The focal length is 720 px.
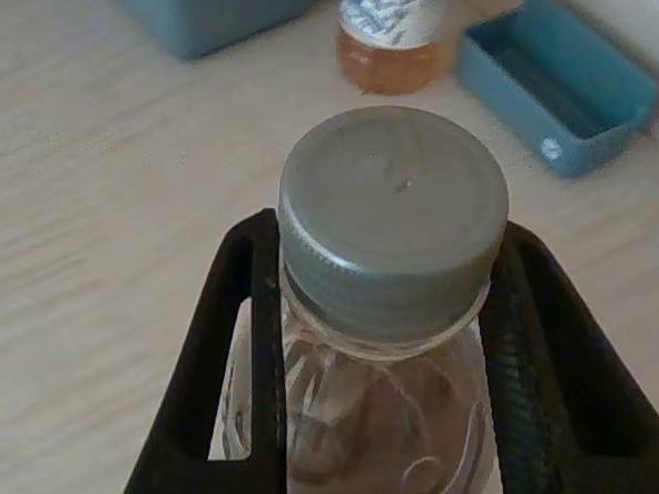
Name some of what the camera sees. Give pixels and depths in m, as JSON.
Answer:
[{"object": "small blue tray", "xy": [557, 82], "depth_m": 0.450}]

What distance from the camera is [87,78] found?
18.11 inches

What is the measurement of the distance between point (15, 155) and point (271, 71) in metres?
0.17

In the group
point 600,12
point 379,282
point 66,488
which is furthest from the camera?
point 600,12

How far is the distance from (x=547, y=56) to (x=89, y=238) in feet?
0.97

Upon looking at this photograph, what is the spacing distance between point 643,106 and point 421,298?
35.1 centimetres

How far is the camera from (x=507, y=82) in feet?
1.39

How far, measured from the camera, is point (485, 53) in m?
0.43

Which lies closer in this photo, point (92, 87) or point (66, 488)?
point (66, 488)

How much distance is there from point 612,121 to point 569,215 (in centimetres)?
6.8

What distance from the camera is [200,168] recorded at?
41.6 cm

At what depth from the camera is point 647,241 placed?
393mm

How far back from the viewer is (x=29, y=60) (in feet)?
1.53

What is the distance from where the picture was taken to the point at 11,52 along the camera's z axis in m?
0.47

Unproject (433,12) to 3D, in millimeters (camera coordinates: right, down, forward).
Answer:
(60, -134, 415)

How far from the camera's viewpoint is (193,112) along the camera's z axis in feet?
1.46

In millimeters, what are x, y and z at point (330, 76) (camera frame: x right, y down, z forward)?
(0, -111, 470)

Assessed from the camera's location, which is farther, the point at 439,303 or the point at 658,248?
the point at 658,248
